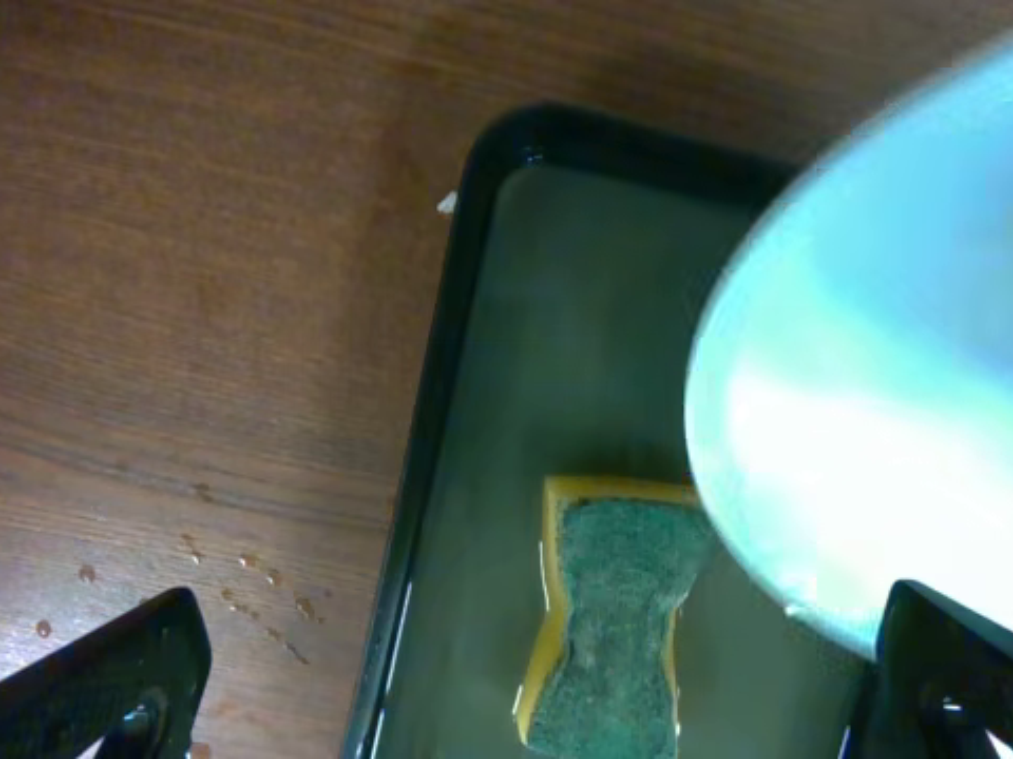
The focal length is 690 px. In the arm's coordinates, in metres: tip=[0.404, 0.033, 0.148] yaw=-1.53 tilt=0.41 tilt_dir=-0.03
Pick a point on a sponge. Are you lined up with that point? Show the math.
Sponge: pixel (627, 540)
Where the gripper would land: (533, 453)
Error right in the image ≈ 0.031 m
Error up in the image ≈ -0.024 m
Image right, in the arm's axes = (cos(yaw), sin(yaw)) = (cos(-1.53), sin(-1.53)) = (0.041, -0.999)
Image up, in the arm's axes = (-sin(yaw), cos(yaw)) = (0.999, 0.041)
Move = error right × image right + error up × image up = 0.031 × (0.041, -0.999) + (-0.024) × (0.999, 0.041) = (-0.023, -0.032) m
Target = tip + move = (0.404, 0.033) + (-0.023, -0.032) = (0.381, 0.001) m
Distance to move = √((-0.023)² + (-0.032)²) = 0.039 m
Lined up (within 0.02 m)? 0.039 ≥ 0.02, so no
